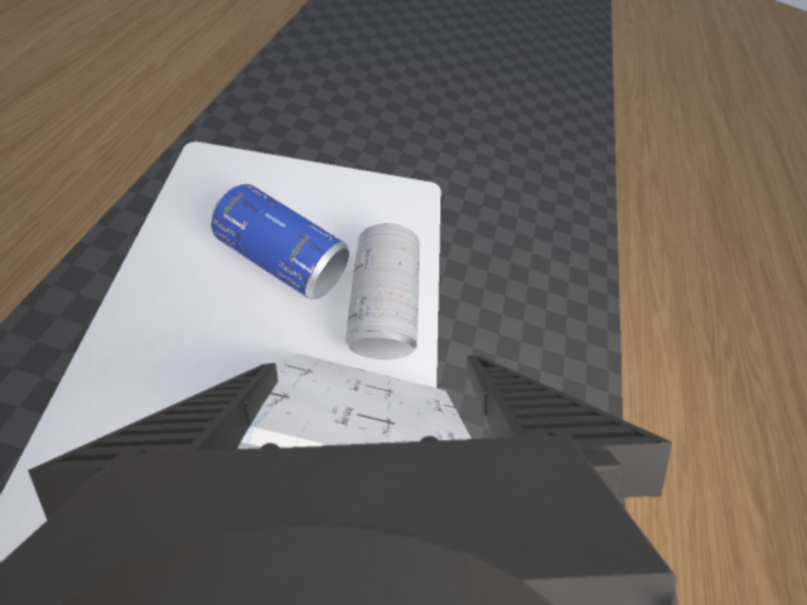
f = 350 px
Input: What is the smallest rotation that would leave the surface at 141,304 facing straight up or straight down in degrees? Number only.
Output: 0
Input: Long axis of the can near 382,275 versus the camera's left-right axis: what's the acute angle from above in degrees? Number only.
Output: 88
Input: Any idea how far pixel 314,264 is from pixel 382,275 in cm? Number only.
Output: 6.1
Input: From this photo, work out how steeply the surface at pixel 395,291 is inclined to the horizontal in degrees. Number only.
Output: 11
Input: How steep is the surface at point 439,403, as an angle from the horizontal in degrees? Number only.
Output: 60
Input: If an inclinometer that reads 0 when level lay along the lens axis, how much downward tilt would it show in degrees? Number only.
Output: 61
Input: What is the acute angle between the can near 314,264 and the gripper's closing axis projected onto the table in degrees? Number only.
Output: 34
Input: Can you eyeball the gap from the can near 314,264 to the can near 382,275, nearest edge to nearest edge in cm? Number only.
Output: 0.7
